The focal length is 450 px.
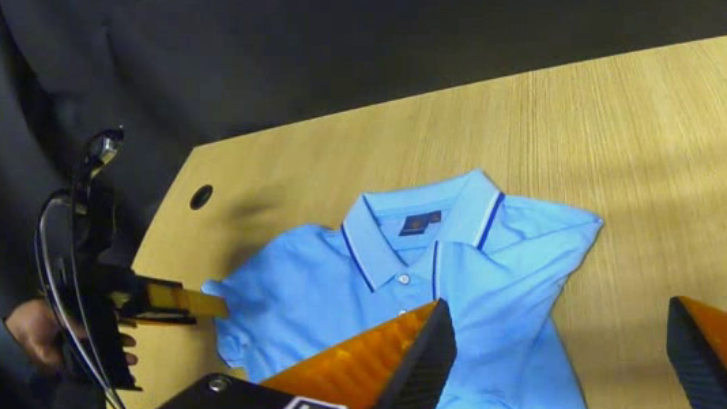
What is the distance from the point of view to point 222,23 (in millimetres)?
510

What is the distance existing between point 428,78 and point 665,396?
458mm

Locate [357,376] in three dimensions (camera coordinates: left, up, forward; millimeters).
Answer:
(6, -53, 114)

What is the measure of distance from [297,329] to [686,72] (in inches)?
19.39

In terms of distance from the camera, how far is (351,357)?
0.124 m

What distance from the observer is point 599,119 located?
0.371 m

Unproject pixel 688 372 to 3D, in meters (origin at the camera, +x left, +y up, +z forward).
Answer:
(-0.088, -0.065, 0.098)

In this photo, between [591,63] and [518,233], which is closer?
[518,233]

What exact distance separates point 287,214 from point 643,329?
41.0cm

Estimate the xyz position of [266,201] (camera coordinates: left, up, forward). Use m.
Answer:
(0.134, 0.000, 0.584)

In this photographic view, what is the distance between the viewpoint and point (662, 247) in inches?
10.54

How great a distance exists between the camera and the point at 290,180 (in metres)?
0.582

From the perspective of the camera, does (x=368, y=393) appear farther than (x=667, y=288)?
No

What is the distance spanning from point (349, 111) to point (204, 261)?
1.041 feet

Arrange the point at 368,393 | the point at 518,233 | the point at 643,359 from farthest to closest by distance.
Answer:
1. the point at 518,233
2. the point at 643,359
3. the point at 368,393

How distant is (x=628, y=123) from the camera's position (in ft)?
1.139

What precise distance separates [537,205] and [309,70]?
1.174 ft

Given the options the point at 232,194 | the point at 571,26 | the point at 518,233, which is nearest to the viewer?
the point at 518,233

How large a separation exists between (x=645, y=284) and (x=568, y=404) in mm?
115

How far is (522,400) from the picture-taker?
0.863 ft

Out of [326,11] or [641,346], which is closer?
[641,346]

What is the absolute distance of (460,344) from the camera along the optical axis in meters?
0.314

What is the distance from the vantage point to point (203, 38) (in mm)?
540
